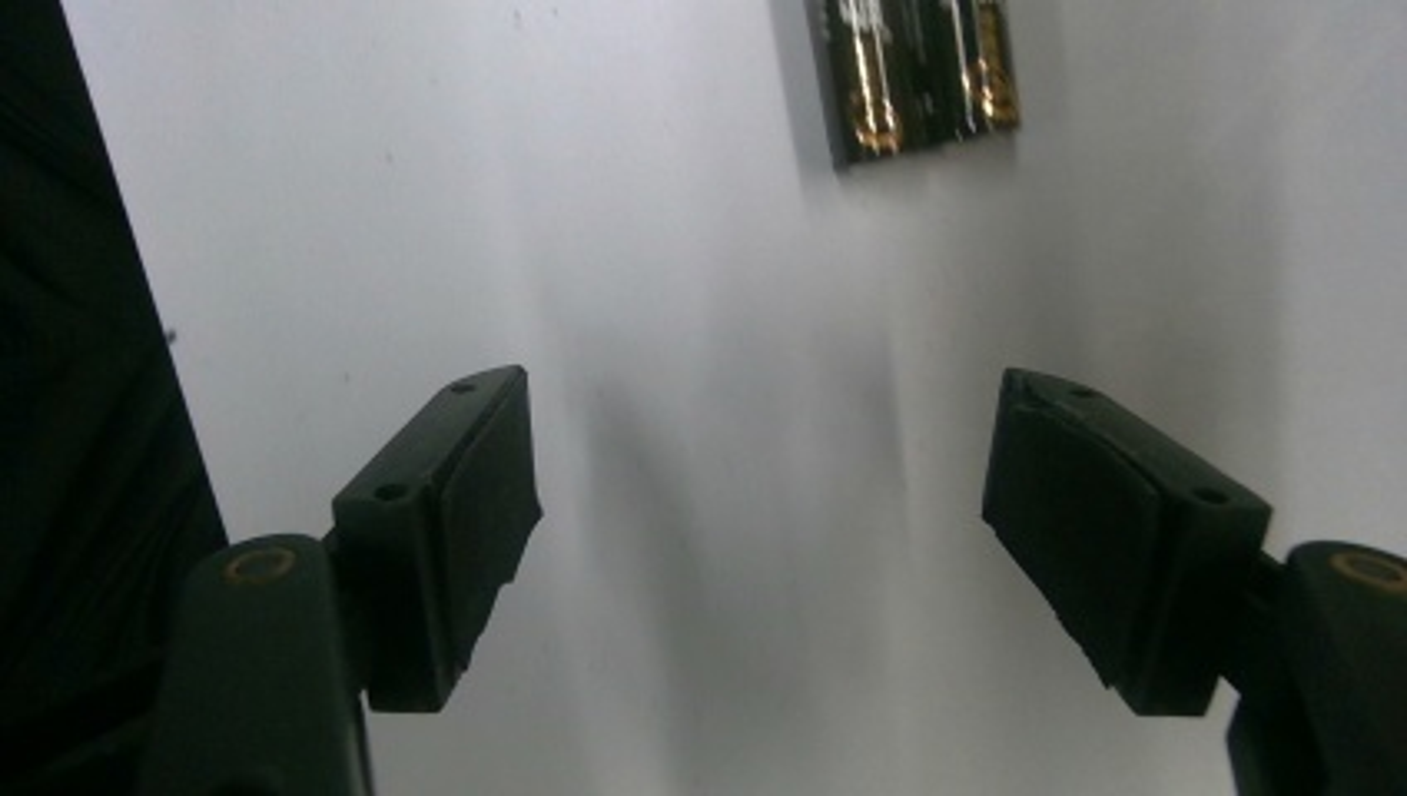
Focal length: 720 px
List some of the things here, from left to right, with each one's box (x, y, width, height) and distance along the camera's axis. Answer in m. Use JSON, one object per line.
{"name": "black and gold battery", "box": [820, 0, 109, 166], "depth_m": 0.103}
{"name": "black and gold battery", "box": [932, 0, 90, 139], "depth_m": 0.102}

